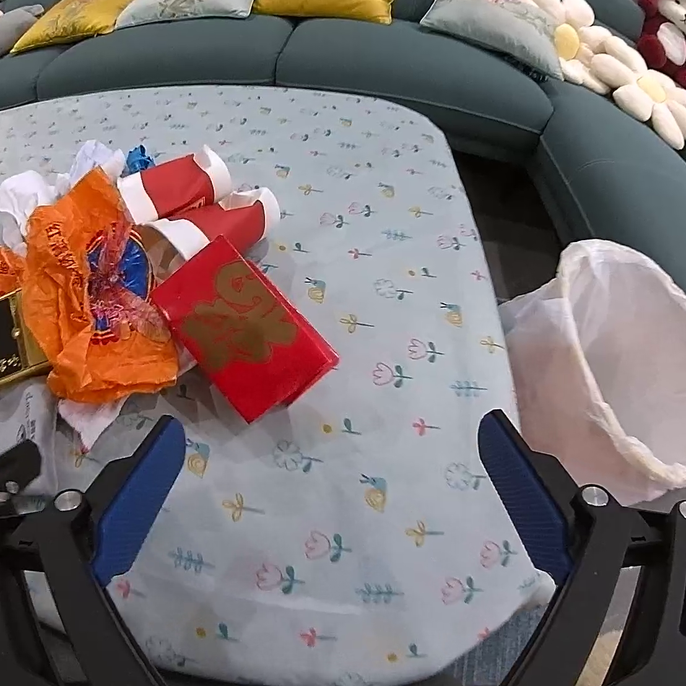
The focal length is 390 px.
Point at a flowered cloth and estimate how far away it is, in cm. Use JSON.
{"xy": [364, 196], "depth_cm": 32.1}
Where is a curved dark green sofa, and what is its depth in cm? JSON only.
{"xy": [395, 60], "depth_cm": 73.6}
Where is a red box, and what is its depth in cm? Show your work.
Position in the image: (249, 332)
Edge pixels: (200, 367), (282, 294)
Size in the image = sqrt((282 - 200)^2 + (367 - 294)^2) = 110 px
True size: about 5.6 cm
Depth = focal length * true size / size in the image = 390 * 5.6 / 110 = 19.9 cm
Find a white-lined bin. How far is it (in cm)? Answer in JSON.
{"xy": [636, 357], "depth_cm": 35.2}
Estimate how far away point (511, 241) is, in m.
0.981
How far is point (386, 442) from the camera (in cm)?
20.4
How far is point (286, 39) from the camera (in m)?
0.755
